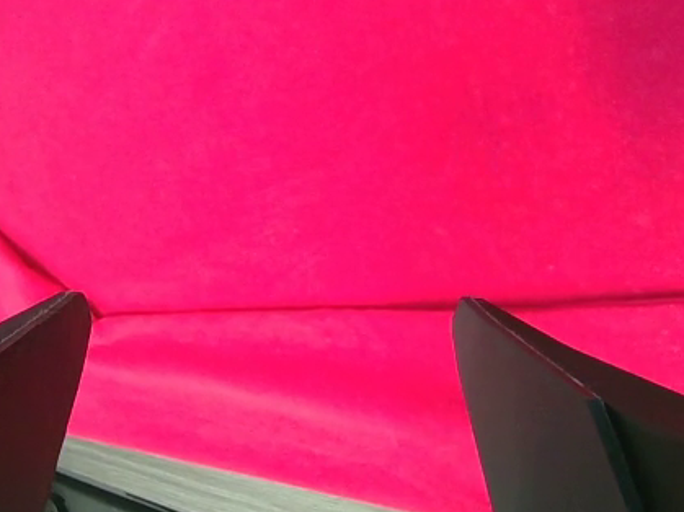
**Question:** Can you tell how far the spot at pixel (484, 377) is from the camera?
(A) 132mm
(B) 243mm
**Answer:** A

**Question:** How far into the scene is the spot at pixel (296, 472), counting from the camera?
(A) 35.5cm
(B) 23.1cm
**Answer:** A

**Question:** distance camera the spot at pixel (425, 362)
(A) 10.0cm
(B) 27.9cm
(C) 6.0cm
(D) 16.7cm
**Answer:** B

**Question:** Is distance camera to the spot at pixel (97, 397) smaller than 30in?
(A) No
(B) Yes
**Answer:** B

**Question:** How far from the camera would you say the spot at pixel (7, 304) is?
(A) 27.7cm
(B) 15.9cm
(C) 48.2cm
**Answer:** C

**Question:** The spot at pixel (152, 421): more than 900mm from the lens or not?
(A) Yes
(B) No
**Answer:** B

